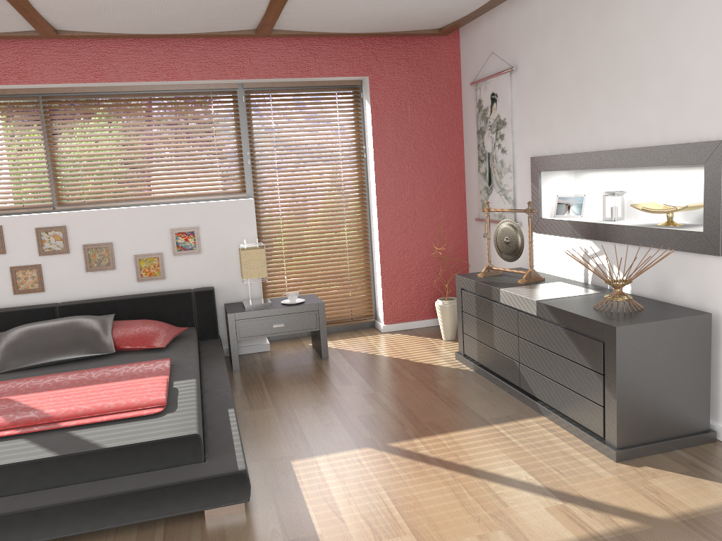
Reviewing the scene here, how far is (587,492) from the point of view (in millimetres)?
2519

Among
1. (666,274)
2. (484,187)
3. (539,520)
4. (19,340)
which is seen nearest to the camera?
(539,520)

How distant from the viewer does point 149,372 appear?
11.1 feet

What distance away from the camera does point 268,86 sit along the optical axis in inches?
195

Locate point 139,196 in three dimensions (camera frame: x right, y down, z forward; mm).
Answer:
(-1725, -580, 4879)

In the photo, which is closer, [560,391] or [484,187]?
[560,391]

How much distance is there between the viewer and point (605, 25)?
134 inches

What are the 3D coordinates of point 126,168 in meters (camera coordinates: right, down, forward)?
(-1.78, -0.78, 4.76)

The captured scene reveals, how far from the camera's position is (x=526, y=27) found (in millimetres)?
4161

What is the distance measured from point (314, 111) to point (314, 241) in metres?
1.06

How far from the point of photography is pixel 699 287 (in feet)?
9.67

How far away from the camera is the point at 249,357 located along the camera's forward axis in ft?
15.7

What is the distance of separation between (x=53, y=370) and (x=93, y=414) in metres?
1.07

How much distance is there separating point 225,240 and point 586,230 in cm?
259

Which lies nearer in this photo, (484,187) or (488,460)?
(488,460)

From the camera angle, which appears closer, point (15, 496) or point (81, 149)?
point (15, 496)

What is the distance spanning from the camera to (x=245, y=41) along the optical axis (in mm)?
4712

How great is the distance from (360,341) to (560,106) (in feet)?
7.65

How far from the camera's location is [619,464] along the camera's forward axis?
2729mm

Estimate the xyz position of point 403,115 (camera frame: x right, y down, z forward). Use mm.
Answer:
(348, -1269, 5103)

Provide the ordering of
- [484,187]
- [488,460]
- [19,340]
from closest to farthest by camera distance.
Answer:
[488,460] → [19,340] → [484,187]

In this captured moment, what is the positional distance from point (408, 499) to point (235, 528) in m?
0.70

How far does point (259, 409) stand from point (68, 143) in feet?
8.54
